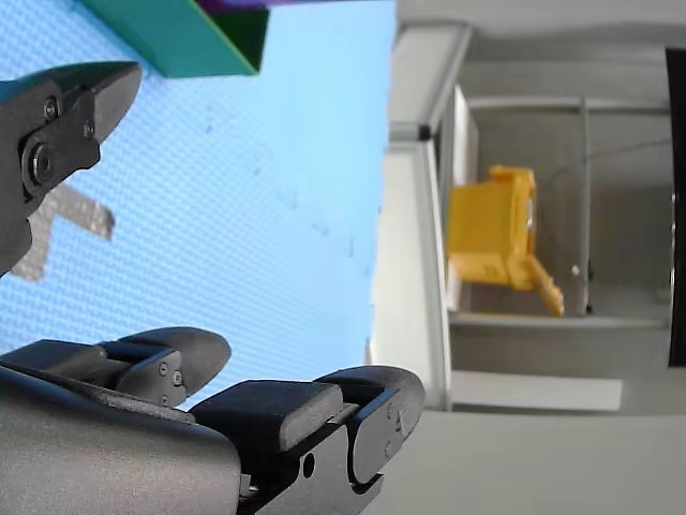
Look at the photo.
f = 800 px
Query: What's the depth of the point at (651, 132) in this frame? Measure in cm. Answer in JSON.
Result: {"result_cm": 217.5}
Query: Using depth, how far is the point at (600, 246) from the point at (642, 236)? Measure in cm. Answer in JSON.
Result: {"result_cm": 13.7}
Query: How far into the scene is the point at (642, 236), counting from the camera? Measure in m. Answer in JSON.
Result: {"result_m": 2.100}
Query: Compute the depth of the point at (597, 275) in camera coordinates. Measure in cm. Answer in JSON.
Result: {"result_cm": 212.6}
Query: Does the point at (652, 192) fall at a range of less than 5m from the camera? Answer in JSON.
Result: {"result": true}
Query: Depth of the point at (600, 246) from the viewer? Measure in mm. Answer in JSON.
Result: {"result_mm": 2147}
